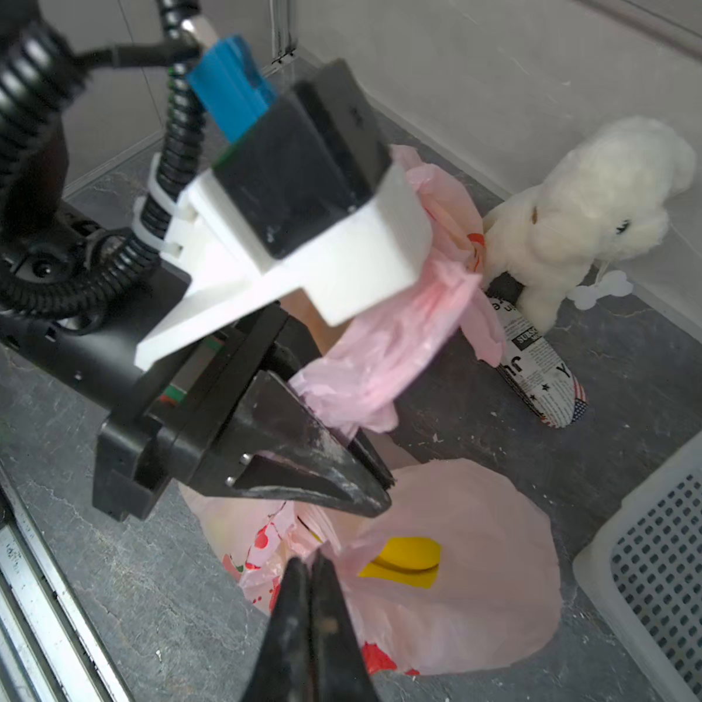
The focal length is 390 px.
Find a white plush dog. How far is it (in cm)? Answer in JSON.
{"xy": [596, 215], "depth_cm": 33.1}
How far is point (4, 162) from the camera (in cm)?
7.5
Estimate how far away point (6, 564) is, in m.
0.390
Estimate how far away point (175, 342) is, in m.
0.117
